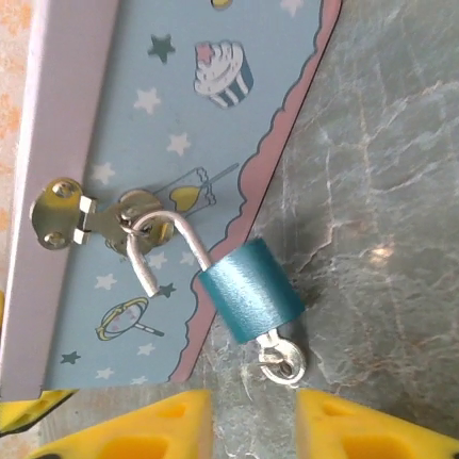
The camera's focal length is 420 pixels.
<question>gripper left or right of the pastel blue-and-pink cartoon tin near x=175, y=116?
a. right b. left</question>
<answer>a.</answer>
<question>Moving the silver key near x=281, y=360 toward the pastel blue-and-pink cartoon tin near x=175, y=116: is that a move to the left or to the right in this view?
a. right b. left</question>
<answer>b.</answer>
<question>To get the pastel blue-and-pink cartoon tin near x=175, y=116 over to the small teal padlock near x=249, y=290, would it have to go right or left in the image?
a. right b. left</question>
<answer>a.</answer>
<question>Should the gripper go down or up in the frame to narrow its gap to the small teal padlock near x=249, y=290?
a. up b. down</question>
<answer>a.</answer>
